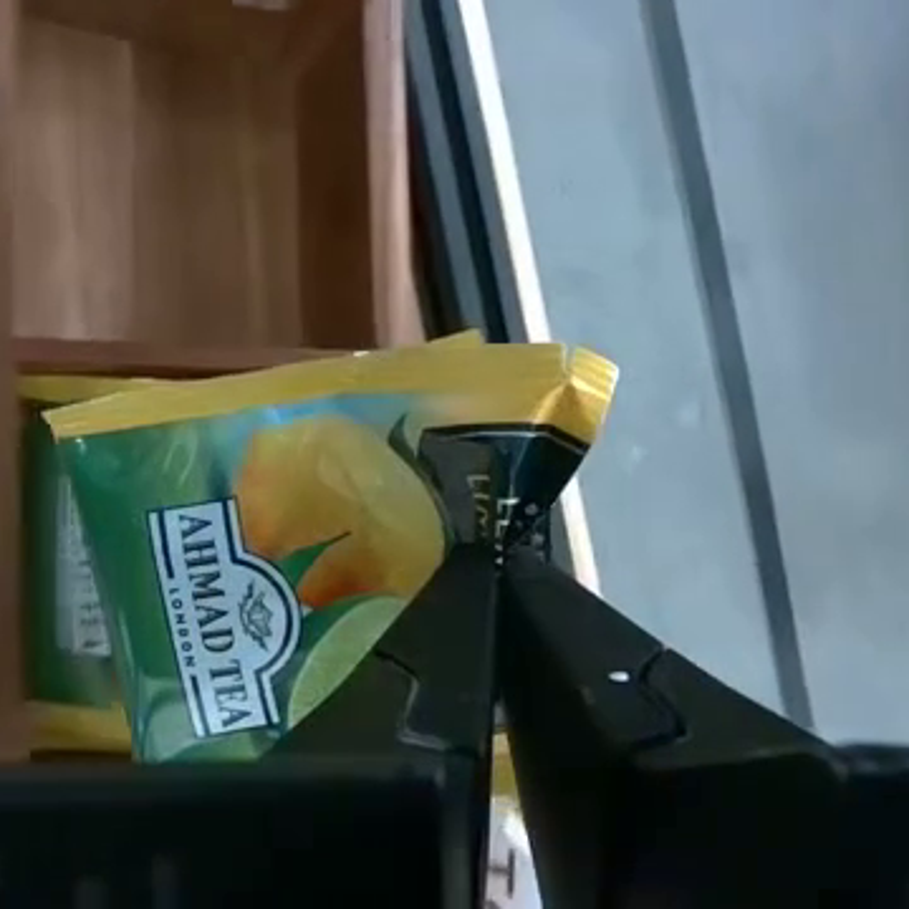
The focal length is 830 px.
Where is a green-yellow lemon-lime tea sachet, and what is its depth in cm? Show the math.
Position in the image: (286, 483)
Opposite edges: (99, 596), (570, 478)
Apparent size = √((570 - 99)² + (596 - 478)²) = 486 px
Real size ≈ 6.5 cm
Distance = focal length × real size / apparent size = 830 × 6.5 / 486 = 11.1 cm
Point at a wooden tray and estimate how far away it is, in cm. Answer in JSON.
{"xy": [190, 228], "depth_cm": 19.4}
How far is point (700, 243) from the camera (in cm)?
144.5
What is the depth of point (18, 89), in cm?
17.7
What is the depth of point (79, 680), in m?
0.158
